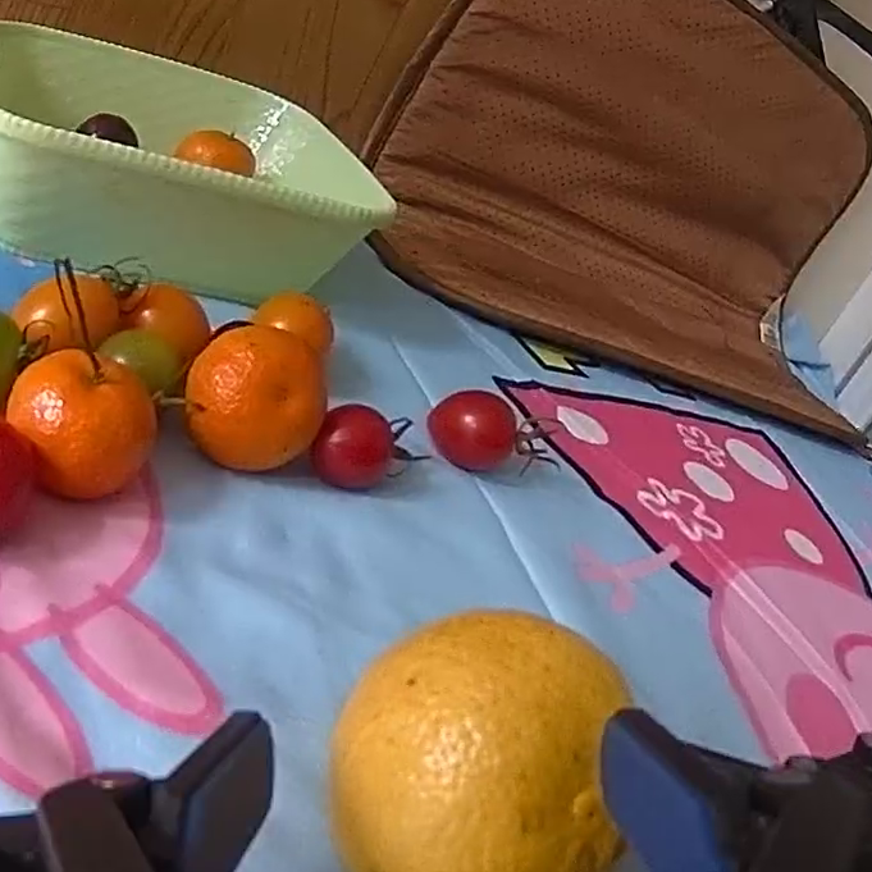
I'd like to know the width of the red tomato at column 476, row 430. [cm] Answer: Around 3.0 centimeters
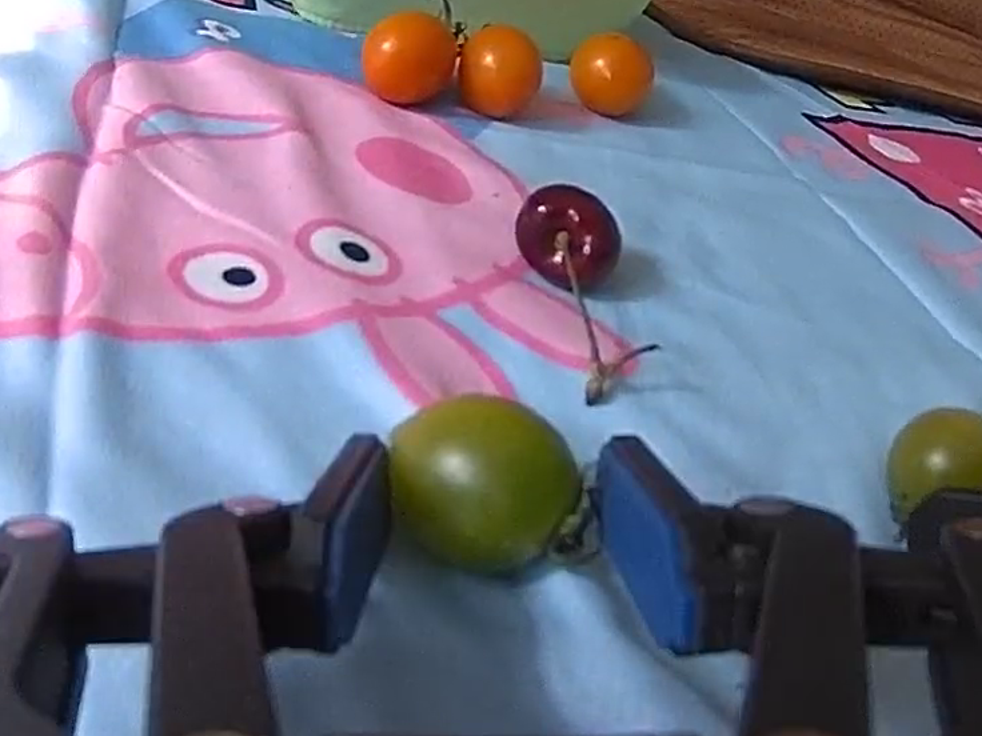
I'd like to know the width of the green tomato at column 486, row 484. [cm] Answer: Around 3.0 centimeters
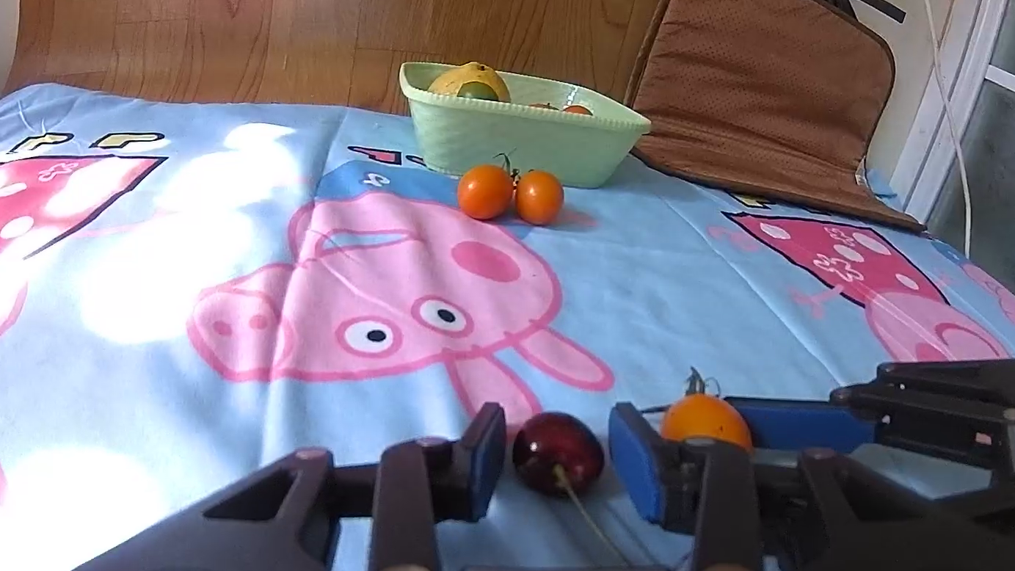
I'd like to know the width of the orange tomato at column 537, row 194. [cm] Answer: Around 2.6 centimeters
